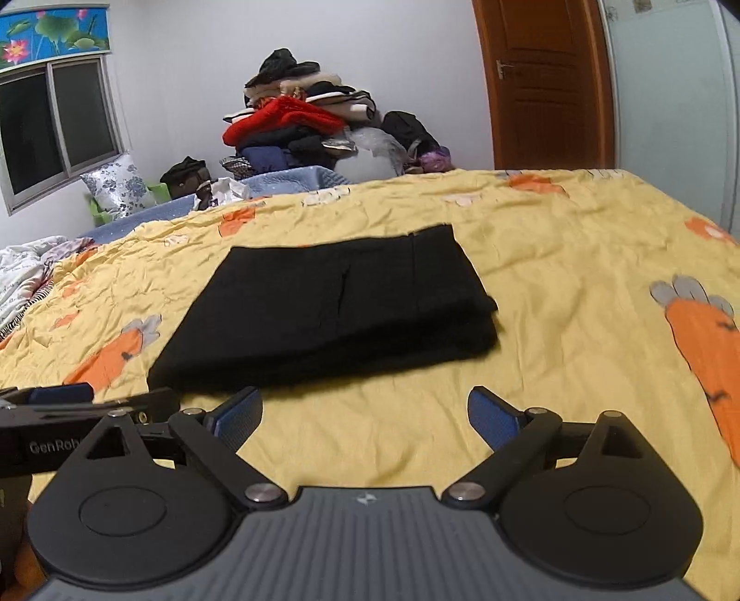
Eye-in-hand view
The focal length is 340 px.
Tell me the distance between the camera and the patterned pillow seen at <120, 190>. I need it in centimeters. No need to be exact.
175 cm.

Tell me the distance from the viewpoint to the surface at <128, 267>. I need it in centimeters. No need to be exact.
54 cm.

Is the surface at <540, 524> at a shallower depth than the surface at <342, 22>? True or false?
True.

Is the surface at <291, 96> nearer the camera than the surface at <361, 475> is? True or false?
False.

